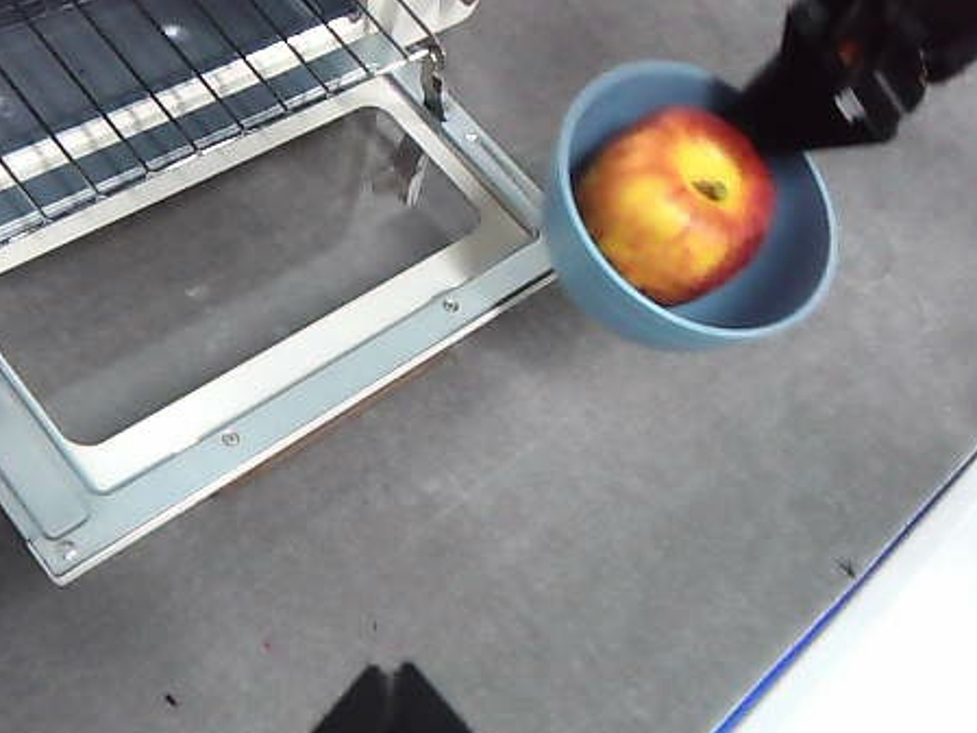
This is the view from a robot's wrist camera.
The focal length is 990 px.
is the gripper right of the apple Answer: no
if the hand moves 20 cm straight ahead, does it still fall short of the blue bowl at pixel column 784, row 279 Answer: yes
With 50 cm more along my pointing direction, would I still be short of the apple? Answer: no
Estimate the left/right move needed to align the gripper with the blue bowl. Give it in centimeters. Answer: 17.3 cm right
